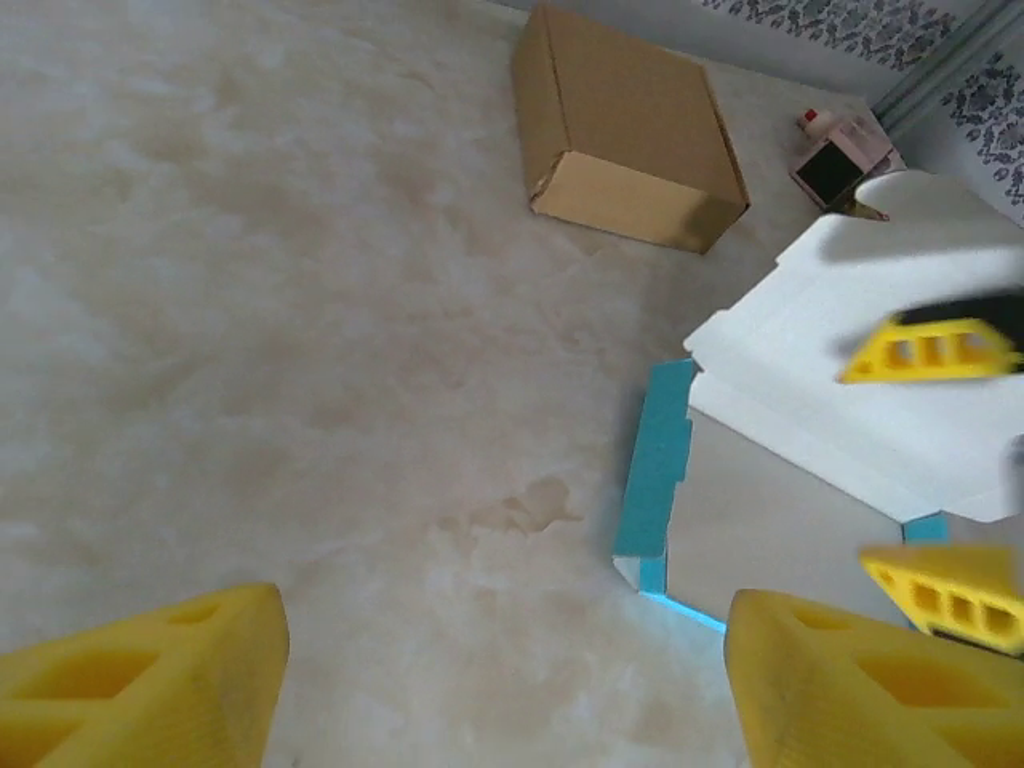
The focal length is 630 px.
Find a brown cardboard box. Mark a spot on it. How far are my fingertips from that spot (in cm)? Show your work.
Where the fingertips would meet: at (506, 619), depth: about 9.4 cm
Brown cardboard box: at (628, 151), depth: about 40.8 cm
Forward = object depth - fingertip depth = 40.8 - 9.4 = 31.4 cm
Right of the fingertips: about 8.2 cm
Down from the fingertips: about -18.9 cm
Total distance = sqrt(forward^2 + right^2 + down^2) = sqrt(31.4^2 + 8.2^2 + (-18.9)^2) = 37.6 cm
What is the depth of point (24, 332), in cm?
26.4
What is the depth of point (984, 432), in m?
0.34
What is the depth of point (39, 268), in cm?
27.9
